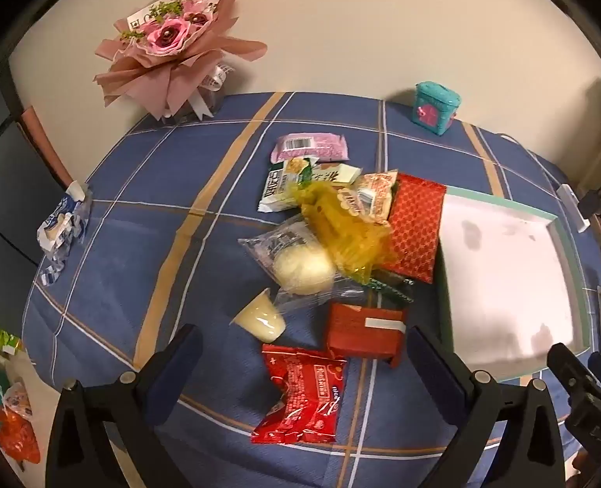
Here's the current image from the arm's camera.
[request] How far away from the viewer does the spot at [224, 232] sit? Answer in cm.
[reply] 27.4 cm
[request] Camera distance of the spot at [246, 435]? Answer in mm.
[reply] 159 mm
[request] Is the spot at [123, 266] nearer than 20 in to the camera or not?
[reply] Yes
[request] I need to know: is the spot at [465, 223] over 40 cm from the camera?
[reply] No
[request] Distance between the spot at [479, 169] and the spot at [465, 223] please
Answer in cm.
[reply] 15.2 cm
